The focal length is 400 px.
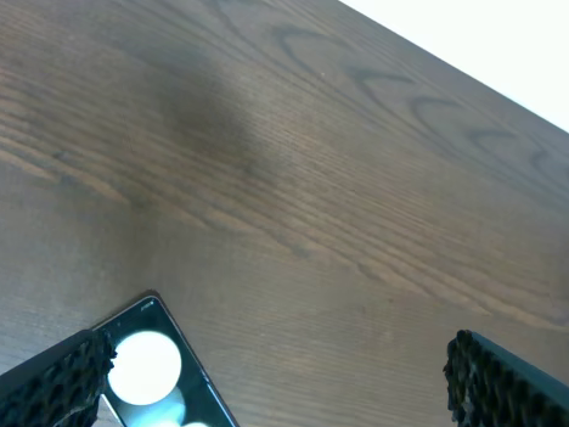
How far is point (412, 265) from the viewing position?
0.46 meters

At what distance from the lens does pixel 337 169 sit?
45.3 cm

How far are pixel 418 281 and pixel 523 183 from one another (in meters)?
0.27

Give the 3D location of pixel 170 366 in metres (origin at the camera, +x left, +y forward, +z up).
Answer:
(0.093, 0.322, -0.126)

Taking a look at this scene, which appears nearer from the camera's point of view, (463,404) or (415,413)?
(463,404)

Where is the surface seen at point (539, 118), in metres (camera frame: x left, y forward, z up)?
(-0.424, 0.656, 0.158)

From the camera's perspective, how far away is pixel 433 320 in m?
0.46

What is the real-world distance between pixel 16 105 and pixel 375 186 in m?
0.37

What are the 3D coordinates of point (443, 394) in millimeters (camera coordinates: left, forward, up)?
(-176, 438, -201)

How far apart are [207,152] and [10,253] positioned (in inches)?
7.34

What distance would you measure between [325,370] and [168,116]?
0.29 metres

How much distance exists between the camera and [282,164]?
0.42m

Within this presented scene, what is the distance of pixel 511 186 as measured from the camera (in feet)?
1.90

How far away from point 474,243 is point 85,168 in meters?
0.46

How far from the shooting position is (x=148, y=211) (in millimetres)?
352

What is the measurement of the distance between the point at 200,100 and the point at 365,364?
31.9cm

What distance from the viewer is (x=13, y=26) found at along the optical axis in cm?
34.2

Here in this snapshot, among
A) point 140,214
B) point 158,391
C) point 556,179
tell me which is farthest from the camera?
point 556,179

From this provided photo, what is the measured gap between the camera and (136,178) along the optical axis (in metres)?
0.35

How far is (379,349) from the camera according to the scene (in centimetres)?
41.7

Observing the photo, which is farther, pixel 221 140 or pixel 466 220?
pixel 466 220

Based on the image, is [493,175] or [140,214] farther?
[493,175]

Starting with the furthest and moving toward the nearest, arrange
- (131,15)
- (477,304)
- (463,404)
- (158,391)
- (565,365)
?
(565,365), (477,304), (131,15), (158,391), (463,404)
